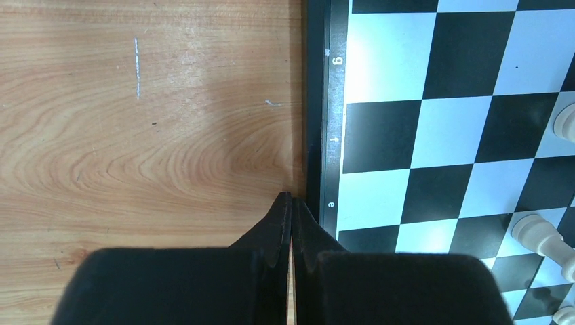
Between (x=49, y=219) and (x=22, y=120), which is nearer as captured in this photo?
(x=22, y=120)

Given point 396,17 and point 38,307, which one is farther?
point 38,307

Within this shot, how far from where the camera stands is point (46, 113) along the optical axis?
4.64 inches

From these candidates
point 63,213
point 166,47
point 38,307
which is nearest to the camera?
point 166,47

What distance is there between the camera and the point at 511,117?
5.61 inches

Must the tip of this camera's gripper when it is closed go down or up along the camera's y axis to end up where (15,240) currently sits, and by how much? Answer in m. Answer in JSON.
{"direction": "down", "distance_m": 0.018}

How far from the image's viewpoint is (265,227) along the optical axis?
3.80 inches

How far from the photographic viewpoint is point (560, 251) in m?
0.157

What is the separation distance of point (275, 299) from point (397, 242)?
0.130 metres

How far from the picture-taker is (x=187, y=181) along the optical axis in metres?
0.139

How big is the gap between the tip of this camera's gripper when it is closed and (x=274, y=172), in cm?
1.8

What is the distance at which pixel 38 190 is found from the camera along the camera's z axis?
0.433 ft

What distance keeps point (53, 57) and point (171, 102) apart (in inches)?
1.74

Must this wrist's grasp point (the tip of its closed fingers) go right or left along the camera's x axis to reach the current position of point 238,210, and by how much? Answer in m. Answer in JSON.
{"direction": "left", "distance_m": 0.027}

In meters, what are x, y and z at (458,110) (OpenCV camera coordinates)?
(0.078, -0.026, 0.138)

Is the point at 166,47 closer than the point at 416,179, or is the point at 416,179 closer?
the point at 166,47

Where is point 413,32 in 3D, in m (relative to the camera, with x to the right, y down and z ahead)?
(0.050, -0.055, 0.120)

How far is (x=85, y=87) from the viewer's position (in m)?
0.115

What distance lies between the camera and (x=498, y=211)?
16.7cm

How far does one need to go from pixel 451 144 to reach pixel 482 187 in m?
0.035

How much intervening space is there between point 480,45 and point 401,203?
0.082 meters

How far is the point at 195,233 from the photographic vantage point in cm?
15.4

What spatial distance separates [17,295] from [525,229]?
28.6 cm

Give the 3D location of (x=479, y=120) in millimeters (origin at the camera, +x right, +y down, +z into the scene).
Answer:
(91, -22, 141)

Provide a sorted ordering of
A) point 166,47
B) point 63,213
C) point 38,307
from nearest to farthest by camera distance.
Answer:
point 166,47 → point 63,213 → point 38,307

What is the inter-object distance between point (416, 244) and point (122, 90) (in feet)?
0.553

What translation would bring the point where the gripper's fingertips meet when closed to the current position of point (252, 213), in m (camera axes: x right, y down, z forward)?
(-0.020, 0.007, 0.003)
